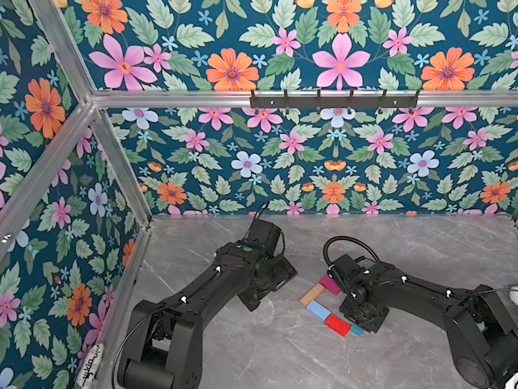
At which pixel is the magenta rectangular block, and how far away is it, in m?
(326, 281), 1.062 m
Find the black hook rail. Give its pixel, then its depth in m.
(351, 101), 0.939 m
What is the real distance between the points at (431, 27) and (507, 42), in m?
0.178
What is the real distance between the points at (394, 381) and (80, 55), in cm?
102.2
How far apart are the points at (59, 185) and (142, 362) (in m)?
0.586
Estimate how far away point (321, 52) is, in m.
0.876
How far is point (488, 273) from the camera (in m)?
1.097
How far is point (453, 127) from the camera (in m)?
1.031
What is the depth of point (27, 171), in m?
0.772
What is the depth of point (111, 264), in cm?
109.7
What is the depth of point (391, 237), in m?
1.177
